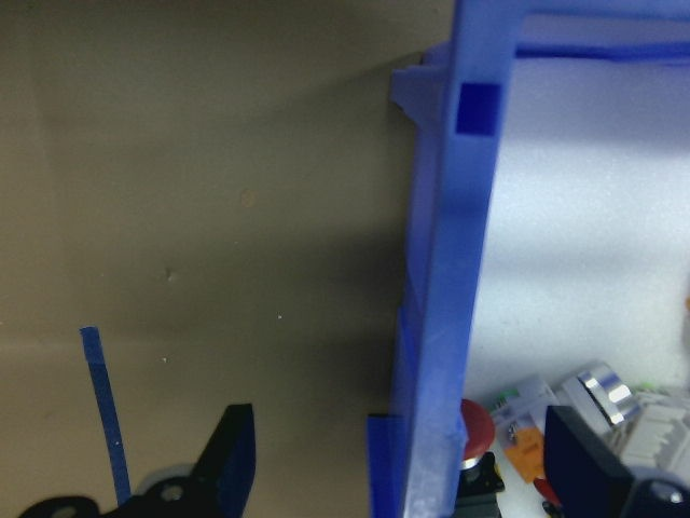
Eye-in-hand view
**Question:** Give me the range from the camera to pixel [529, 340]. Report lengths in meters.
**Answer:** Pixel [529, 340] sits about 0.242 meters away.

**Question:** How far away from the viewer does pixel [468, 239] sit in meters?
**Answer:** Pixel [468, 239] sits about 0.107 meters away.

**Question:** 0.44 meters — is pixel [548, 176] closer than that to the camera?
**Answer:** Yes

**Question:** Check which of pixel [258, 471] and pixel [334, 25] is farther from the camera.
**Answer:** Pixel [258, 471] is further away.

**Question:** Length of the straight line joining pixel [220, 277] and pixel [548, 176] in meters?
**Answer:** roughly 0.168 meters

